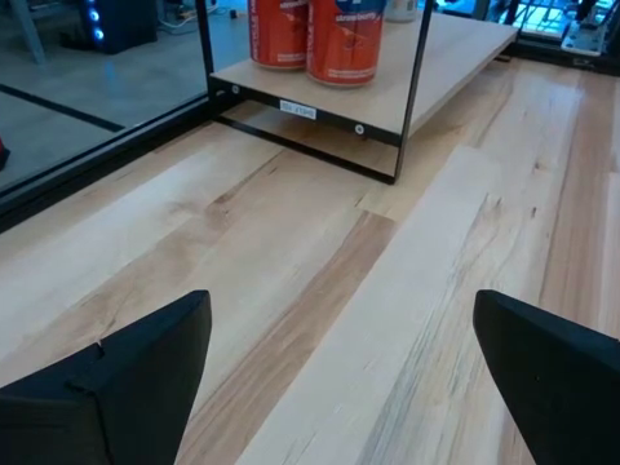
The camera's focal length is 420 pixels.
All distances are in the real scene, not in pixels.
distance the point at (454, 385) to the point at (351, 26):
27.9 cm
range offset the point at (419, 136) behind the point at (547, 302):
16.5 cm
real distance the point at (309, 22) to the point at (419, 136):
15.0 cm
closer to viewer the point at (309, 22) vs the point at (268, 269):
the point at (268, 269)
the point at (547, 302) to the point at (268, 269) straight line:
17.2 cm
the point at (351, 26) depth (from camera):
34.0 cm
